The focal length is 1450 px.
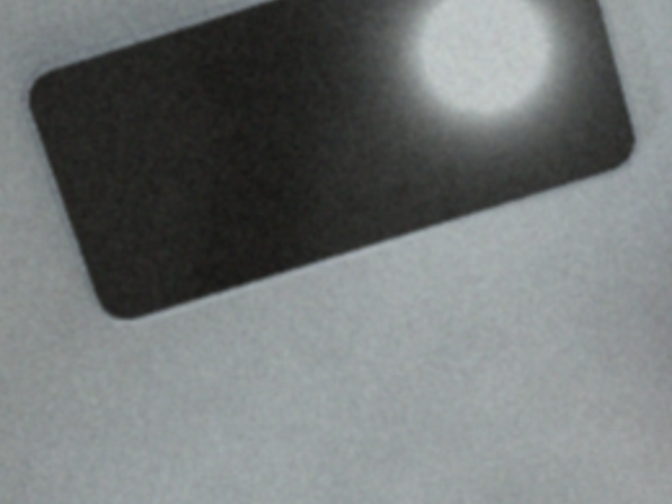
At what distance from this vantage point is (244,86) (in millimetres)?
367

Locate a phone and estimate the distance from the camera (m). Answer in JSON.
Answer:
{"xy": [334, 115], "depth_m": 0.370}

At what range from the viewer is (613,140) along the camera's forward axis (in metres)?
0.375

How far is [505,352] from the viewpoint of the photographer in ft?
1.296

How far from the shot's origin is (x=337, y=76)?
1.206 feet
